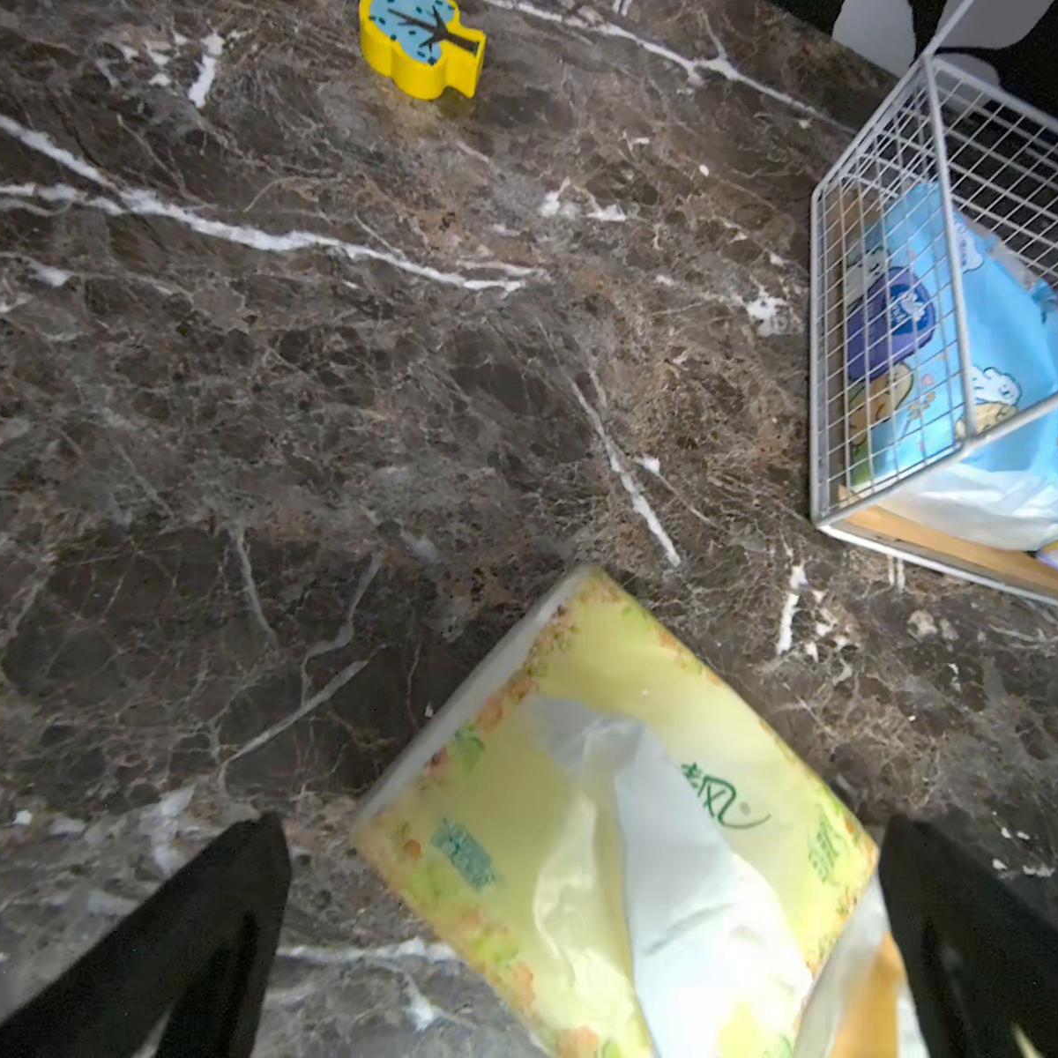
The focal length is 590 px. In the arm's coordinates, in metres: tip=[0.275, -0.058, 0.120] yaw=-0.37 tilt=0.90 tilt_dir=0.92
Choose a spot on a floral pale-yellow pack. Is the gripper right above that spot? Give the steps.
Floral pale-yellow pack: at (615, 806)
Going straight down, the gripper lands at: (520, 823)
Gap right in the picture ≈ 0.021 m
Gap up in the picture ≈ 0.003 m
Picture right, in the arm's axes = (cos(yaw), sin(yaw)) = (cos(-0.37), sin(-0.37)) = (0.932, -0.362)
Picture up, in the arm's axes = (-sin(yaw), cos(yaw)) = (0.362, 0.932)
Move = gap right × picture right + gap up × picture up = 0.021 × (0.932, -0.362) + 0.003 × (0.362, 0.932) = (0.021, -0.005) m
New position = tip + move = (0.275, -0.058) + (0.021, -0.005) = (0.296, -0.063) m
Distance to move = √(0.021² + (-0.005)²) = 0.022 m
Lined up (within 0.02 m)? 0.022 ≥ 0.02, so no
